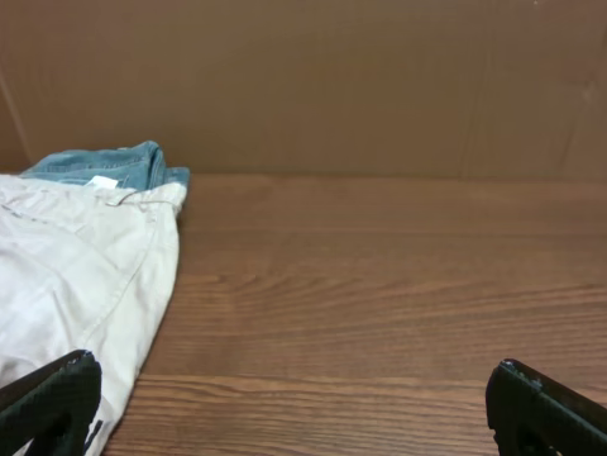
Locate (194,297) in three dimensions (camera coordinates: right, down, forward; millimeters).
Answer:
(-102, 64, 381)

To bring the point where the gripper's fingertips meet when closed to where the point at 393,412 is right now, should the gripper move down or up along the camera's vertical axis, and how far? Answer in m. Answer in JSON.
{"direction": "down", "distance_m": 0.091}

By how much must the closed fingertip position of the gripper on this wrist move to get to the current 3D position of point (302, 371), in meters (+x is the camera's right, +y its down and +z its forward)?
(0.002, 0.074, 0.212)

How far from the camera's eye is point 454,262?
1.434 feet

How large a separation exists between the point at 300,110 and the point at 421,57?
177 mm

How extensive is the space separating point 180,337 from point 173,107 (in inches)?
14.98

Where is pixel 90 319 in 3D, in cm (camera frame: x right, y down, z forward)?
(-16.6, 7.1, 31.5)

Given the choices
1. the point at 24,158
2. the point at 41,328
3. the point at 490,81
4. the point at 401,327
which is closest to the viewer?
the point at 41,328

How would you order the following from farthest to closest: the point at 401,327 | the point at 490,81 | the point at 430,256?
the point at 490,81 > the point at 430,256 > the point at 401,327

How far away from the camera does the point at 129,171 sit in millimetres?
530

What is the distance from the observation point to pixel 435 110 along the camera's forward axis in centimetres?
57.8

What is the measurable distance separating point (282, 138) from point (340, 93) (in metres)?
0.11

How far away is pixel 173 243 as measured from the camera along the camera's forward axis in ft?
1.37

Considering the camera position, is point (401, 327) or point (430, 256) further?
point (430, 256)

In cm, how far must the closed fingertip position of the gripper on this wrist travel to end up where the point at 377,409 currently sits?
21.3

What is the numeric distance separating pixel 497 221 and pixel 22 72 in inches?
27.14

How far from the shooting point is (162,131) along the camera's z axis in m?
0.61

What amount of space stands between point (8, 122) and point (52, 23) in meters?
0.18

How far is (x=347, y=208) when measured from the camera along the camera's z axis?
545 millimetres

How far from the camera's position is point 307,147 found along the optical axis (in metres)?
0.61

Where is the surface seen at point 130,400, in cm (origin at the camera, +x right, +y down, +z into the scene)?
(-12.1, 12.0, 28.3)

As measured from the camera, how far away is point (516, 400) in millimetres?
84

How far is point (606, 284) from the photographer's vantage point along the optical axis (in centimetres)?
40.5

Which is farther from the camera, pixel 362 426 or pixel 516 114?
pixel 516 114

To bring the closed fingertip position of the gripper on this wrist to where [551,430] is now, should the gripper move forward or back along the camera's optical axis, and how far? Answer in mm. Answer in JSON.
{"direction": "back", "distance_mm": 22}

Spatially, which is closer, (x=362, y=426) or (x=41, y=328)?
(x=362, y=426)

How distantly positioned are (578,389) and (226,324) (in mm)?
272
